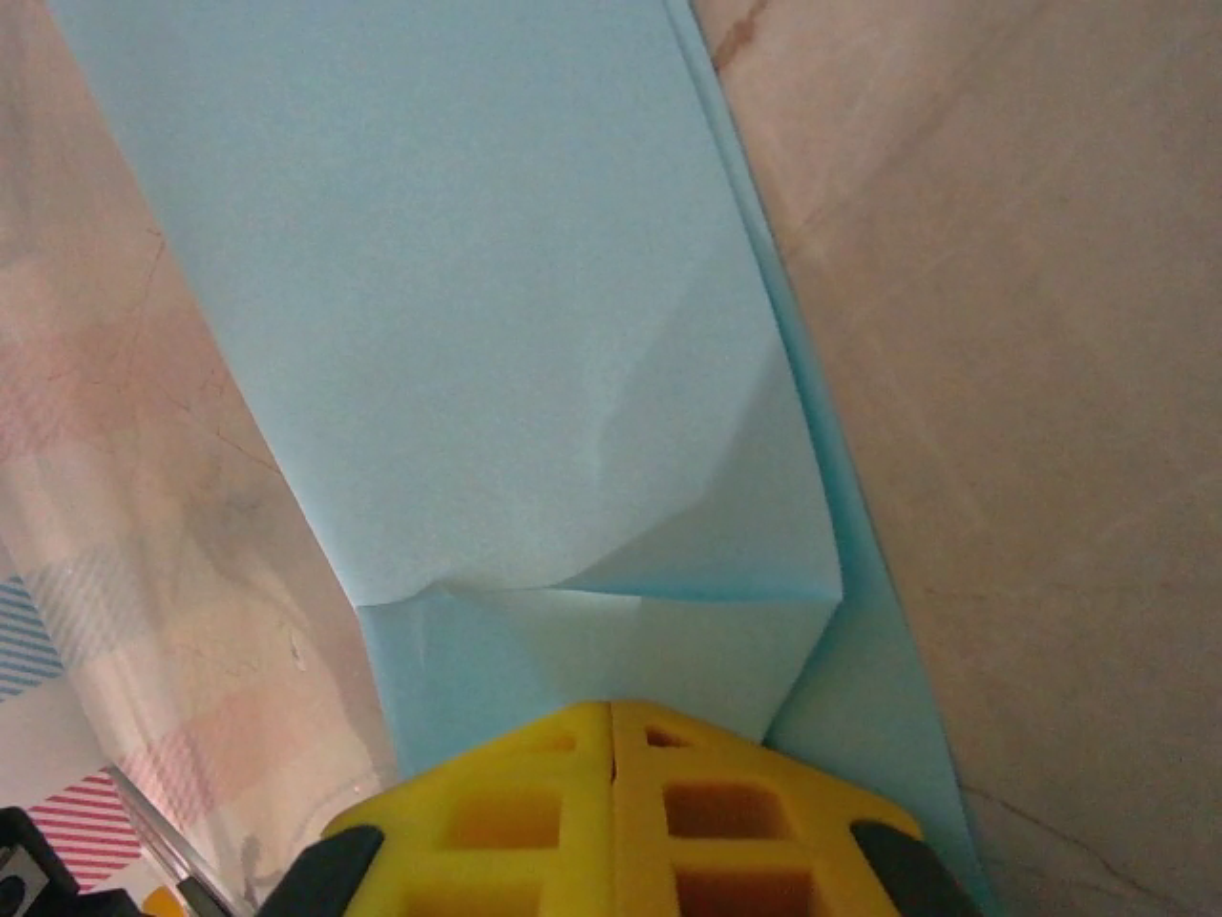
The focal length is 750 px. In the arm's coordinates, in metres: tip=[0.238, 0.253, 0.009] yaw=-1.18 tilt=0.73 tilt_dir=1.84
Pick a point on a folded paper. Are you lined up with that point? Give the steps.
Folded paper: at (499, 285)
Going straight down, the gripper lands at: (623, 736)
Error right in the image ≈ -0.014 m
Error up in the image ≈ 0.055 m
Image right, in the arm's axes = (cos(yaw), sin(yaw)) = (cos(-1.18), sin(-1.18)) = (0.381, -0.925)
Image up, in the arm's axes = (-sin(yaw), cos(yaw)) = (0.925, 0.381)
Move = error right * image right + error up * image up = -0.014 * (0.381, -0.925) + 0.055 * (0.925, 0.381) = (0.046, 0.034) m
Target = tip + move = (0.238, 0.253) + (0.046, 0.034) = (0.284, 0.287) m
Length of the move = sqrt(0.046^2 + 0.034^2) = 0.057 m
Lined up (within 0.02 m)? 0.057 >= 0.02, so no
